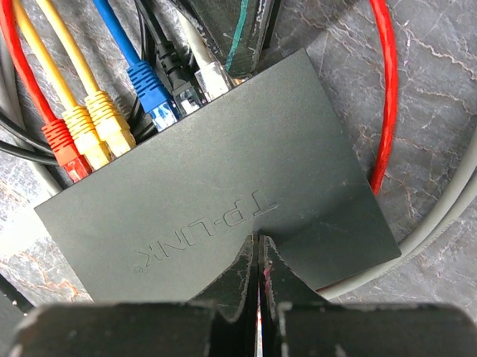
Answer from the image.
The red plug length in centimetres? Answer in JSON.
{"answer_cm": 3.2}

